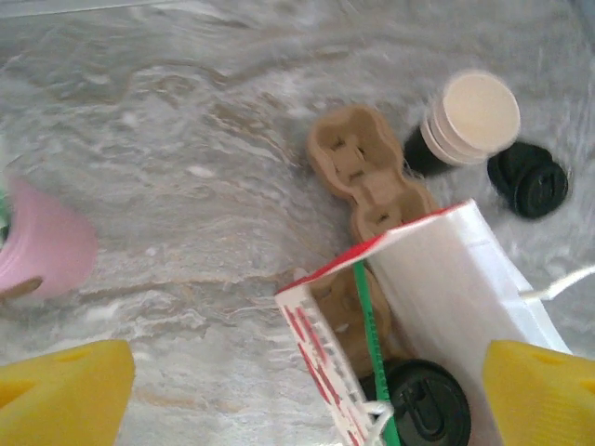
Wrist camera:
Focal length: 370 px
Q1. Exchanging the brown cardboard cup carrier with the loose black lid, does the loose black lid travel toward the image's left or right side?
A1. left

Q2. If this picture were rotated 180 degrees, would the takeout coffee end up to the left or right of the loose black lid?
A2. right

Q3. Is the strip of image to the left of the takeout coffee wider than the strip to its right?
A3. yes

Q4. In a depth image where larger numbers mean farther from the camera, which would have the larger value, the takeout coffee or the loose black lid?
A4. the loose black lid

